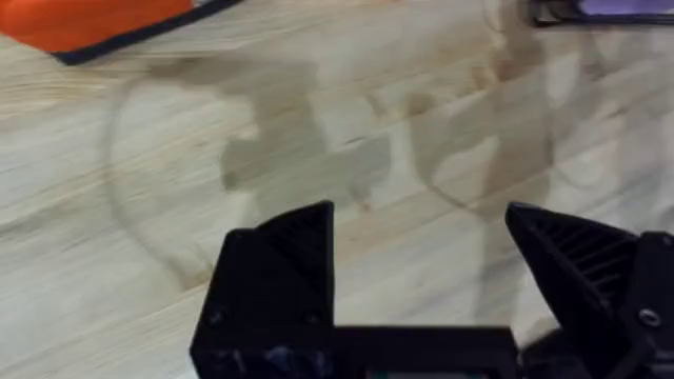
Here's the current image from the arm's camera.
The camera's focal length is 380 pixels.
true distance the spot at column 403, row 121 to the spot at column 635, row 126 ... 0.38 metres
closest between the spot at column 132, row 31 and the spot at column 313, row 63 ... The spot at column 132, row 31
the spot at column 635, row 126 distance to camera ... 0.58 metres
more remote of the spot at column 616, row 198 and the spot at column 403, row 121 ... The spot at column 616, row 198
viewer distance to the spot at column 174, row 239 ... 0.42 metres
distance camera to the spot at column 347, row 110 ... 0.46 metres
